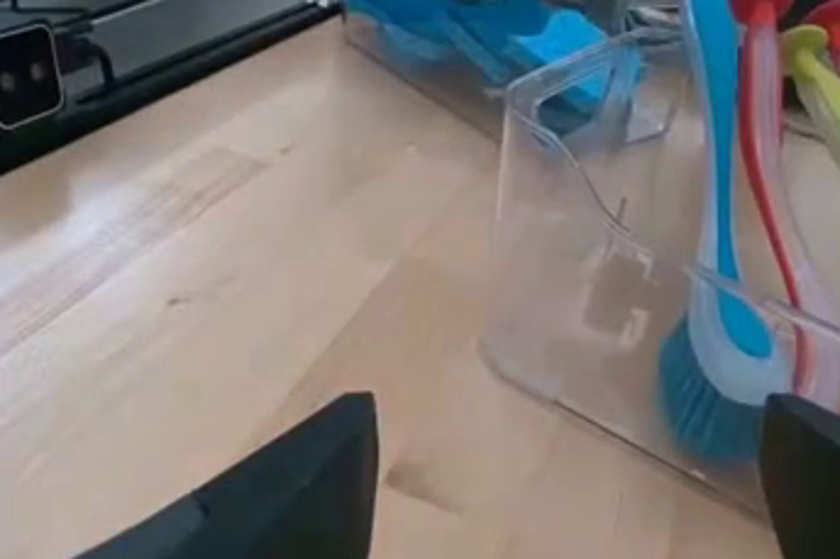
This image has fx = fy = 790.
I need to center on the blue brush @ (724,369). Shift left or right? right
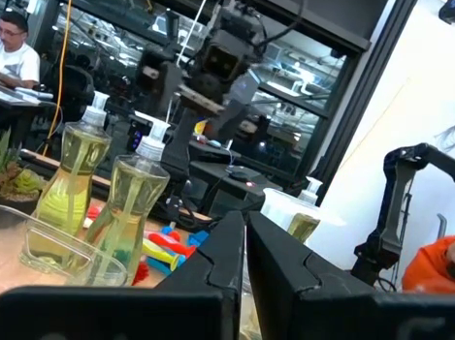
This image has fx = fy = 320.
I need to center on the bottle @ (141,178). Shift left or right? left
